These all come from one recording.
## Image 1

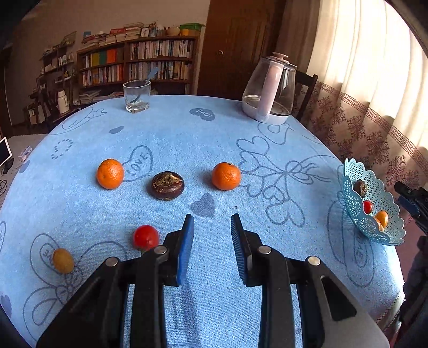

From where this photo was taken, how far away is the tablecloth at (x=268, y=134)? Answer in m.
Roughly 0.363 meters from the viewpoint.

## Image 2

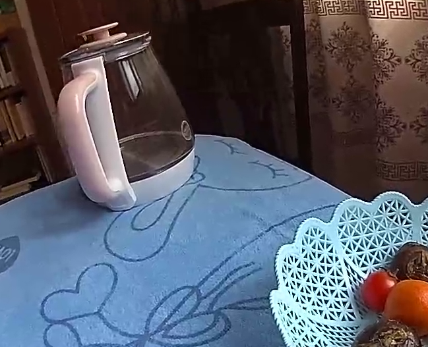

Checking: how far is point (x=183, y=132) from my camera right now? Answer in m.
Its depth is about 0.474 meters.

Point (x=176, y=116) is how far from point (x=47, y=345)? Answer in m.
Best guess: 0.292 meters.

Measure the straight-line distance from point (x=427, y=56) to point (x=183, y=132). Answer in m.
About 0.633 meters, straight-line.

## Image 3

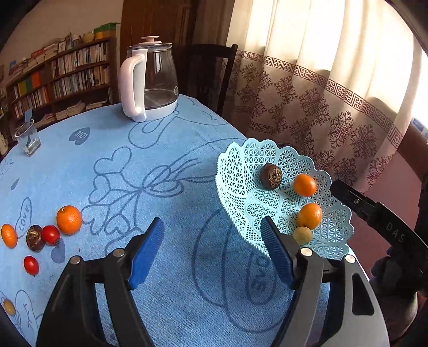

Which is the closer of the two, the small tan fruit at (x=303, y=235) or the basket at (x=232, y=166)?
Should be the small tan fruit.

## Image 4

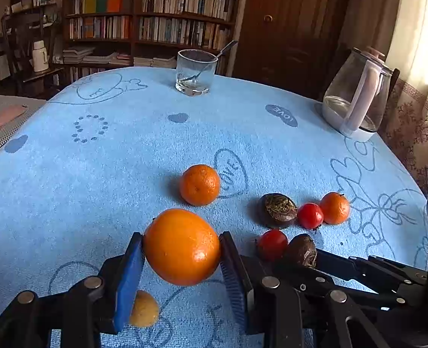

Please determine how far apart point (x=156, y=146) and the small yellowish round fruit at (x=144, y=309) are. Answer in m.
About 0.196 meters.

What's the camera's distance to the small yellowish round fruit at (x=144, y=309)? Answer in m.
About 0.126 meters from the camera.

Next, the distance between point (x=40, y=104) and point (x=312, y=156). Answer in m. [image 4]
Looks like 1.280 meters.

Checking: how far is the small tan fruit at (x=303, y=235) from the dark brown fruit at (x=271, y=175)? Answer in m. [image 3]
That's roughly 0.103 meters.

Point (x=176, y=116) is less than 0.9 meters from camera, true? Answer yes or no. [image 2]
Yes

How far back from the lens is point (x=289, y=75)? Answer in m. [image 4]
Roughly 1.863 meters.

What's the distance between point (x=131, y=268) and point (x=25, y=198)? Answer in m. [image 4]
Close to 0.177 meters.

